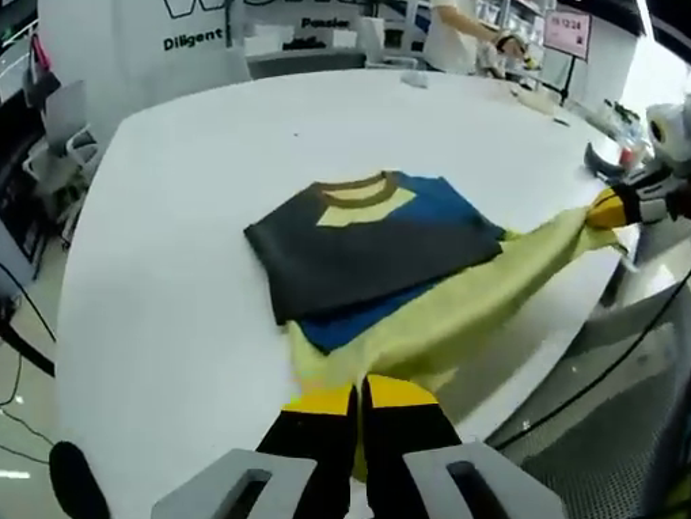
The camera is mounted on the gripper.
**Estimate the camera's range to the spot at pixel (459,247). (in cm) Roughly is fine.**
approx. 34 cm

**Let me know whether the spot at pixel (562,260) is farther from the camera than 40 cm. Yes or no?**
no

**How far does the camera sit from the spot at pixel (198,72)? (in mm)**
approx. 842 mm

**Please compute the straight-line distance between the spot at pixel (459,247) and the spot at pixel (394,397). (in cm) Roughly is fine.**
approx. 28 cm

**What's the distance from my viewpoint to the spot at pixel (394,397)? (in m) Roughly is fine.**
approx. 0.09 m

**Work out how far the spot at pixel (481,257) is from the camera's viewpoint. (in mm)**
approx. 327 mm

